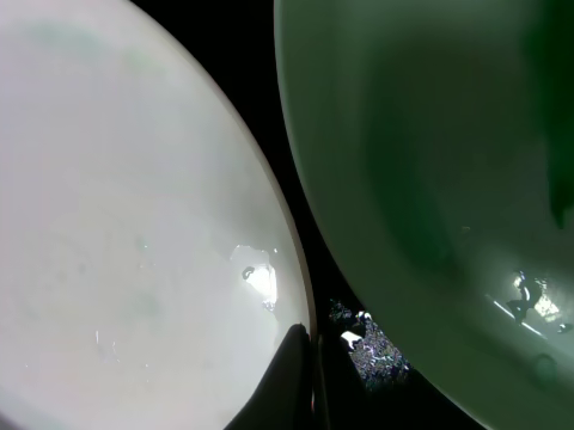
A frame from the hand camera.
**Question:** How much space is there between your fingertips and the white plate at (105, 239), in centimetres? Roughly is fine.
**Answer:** ~7 centimetres

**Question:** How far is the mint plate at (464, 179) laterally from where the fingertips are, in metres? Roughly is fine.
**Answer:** 0.04 metres to the right

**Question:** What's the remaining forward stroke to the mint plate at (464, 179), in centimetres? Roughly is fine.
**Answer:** ~1 centimetre

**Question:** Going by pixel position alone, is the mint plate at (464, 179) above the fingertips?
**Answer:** yes

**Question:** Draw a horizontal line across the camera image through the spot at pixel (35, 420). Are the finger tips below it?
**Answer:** no

